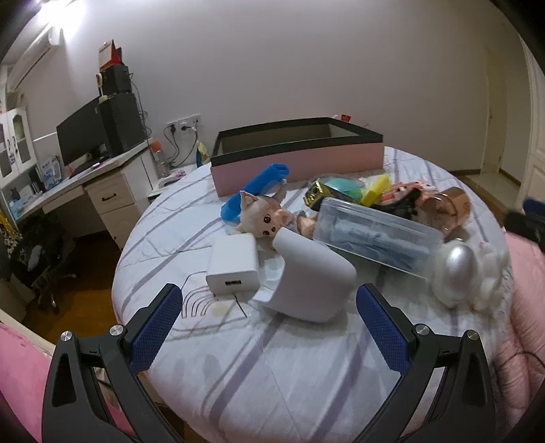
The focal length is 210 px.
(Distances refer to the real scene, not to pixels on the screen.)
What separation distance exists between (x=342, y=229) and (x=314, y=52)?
4.997 feet

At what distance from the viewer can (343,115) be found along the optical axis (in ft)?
4.416

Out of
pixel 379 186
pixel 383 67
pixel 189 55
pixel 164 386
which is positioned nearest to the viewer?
pixel 164 386

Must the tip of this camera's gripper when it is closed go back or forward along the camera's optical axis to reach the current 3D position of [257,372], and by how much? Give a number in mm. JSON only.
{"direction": "back", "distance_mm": 29}

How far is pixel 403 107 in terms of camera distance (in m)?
1.323

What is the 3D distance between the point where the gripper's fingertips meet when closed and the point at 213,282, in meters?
0.045

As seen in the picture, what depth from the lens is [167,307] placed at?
0.090 m

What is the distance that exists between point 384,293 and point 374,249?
35 millimetres

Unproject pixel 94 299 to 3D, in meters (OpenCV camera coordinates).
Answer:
(-1.198, 0.514, 1.010)

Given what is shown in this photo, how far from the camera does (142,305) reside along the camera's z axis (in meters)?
0.150

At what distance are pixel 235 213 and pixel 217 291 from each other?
0.102 m

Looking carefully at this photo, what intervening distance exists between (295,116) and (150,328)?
151.0 centimetres

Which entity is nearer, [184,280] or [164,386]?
[164,386]

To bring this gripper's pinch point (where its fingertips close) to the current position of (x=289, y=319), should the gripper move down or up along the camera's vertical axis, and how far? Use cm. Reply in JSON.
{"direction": "down", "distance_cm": 2.9}

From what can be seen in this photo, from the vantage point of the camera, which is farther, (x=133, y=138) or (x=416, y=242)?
(x=133, y=138)

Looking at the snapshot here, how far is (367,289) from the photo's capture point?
0.317ft

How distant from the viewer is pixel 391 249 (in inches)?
5.01

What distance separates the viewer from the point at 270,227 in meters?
0.185

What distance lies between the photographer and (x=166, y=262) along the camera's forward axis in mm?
192

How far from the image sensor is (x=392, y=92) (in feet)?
4.097

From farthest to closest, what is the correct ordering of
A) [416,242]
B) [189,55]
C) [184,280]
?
1. [189,55]
2. [184,280]
3. [416,242]

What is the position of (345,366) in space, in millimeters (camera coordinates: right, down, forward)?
(45, 82, 96)

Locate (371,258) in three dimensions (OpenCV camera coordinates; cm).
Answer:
(7.1, 2.3, 13.0)

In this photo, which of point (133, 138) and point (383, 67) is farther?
point (383, 67)

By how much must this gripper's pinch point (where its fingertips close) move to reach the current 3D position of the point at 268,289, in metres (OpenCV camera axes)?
(0.001, 0.014, 0.021)

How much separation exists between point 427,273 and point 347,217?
74 millimetres

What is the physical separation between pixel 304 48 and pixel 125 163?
1.337 metres
